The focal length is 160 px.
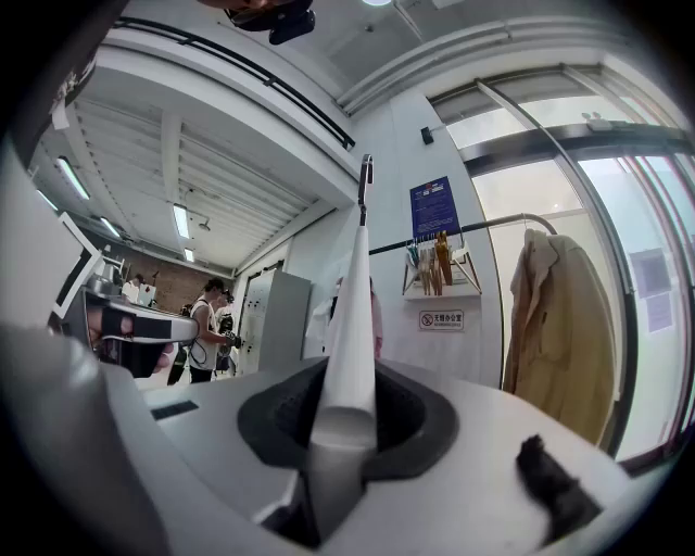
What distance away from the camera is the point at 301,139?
1200mm

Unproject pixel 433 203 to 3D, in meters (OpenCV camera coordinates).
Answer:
(0.576, -0.493, 0.987)

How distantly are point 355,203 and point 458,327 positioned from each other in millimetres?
1468

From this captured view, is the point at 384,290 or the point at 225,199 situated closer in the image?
the point at 384,290

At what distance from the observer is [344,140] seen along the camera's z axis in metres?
2.129

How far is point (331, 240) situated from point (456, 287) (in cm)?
131.8

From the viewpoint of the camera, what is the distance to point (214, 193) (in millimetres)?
1889

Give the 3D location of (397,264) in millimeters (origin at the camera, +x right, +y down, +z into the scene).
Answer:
(334, -81, 1087)

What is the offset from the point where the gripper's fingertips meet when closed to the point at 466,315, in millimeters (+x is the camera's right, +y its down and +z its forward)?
(607, 147, 615)

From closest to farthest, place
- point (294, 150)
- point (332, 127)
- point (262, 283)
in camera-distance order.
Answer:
1. point (294, 150)
2. point (262, 283)
3. point (332, 127)

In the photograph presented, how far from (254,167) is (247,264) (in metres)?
3.346

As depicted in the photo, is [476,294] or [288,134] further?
[288,134]

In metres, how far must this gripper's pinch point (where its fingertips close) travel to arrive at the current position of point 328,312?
0.807

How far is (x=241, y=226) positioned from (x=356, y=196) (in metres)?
2.385

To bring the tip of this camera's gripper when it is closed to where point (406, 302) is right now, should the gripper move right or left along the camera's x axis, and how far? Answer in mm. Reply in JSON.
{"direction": "right", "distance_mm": 366}

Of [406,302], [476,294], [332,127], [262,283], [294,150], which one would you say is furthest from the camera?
[332,127]

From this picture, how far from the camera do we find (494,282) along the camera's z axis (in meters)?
0.649

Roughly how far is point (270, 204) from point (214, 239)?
89.96 inches

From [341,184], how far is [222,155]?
4.816 feet

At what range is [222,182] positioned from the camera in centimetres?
172.3

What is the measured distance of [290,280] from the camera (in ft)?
5.098

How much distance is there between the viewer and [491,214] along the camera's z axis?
39.60 inches

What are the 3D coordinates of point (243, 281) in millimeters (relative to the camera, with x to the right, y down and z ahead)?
(-3412, 180, 4798)

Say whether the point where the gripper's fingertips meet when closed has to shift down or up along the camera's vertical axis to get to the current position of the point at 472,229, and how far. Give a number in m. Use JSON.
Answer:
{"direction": "up", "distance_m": 0.233}

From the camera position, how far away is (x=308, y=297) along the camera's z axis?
1.715 metres

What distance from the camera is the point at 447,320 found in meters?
0.783

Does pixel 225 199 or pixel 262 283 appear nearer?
pixel 262 283
